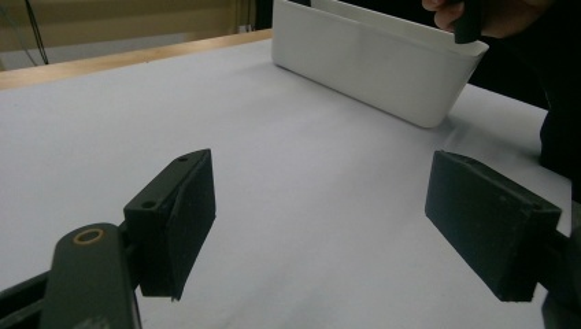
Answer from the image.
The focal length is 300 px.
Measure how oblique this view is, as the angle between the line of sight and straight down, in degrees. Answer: 52°
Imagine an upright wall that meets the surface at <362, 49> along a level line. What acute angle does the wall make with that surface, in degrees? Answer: 2°
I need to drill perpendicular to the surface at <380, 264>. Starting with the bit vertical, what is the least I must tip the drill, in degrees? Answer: 0°
